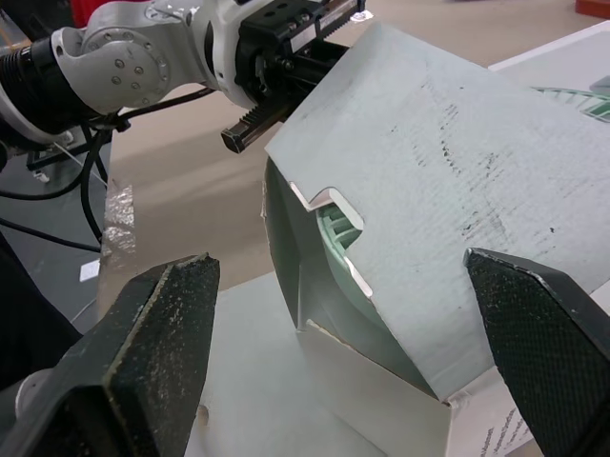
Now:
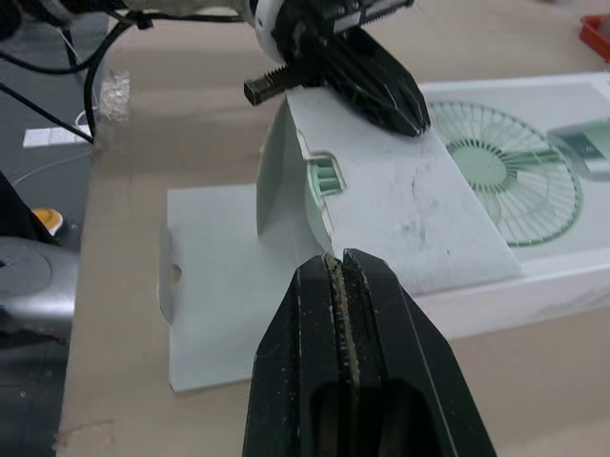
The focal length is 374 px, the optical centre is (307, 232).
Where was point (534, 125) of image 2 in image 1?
[570, 87]
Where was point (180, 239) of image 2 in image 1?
hidden
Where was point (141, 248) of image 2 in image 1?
hidden
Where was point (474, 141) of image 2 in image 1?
hidden
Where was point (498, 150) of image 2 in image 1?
hidden
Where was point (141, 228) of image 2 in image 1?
hidden
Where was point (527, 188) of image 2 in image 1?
hidden
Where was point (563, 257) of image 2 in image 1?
out of view
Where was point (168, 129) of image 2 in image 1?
[173, 219]
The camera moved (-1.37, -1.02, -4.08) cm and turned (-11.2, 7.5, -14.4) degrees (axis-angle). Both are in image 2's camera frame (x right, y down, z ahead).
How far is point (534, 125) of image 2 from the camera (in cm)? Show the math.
Match in image 1: (570, 87)
Lens distortion: small
Corrected for the turn = (570, 87) rotated by (11.2, -7.5, 14.4) degrees = (555, 80)
Parallax in y = 80 - 125 = -45 px
Pixels from centre = 80 - 232 = -152 px
Depth = (focal length * move down - pixels from centre * move ahead) / parallax = (374 * (-1.02) - (-152) * (-4.08)) / (-45) = (-381.48 - 620.16) / (-45) = -1001.64 / (-45) = 22.3 cm
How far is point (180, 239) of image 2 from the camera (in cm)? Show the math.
Match in image 1: hidden, so can't triangulate
Estimated depth: about 24.9 cm
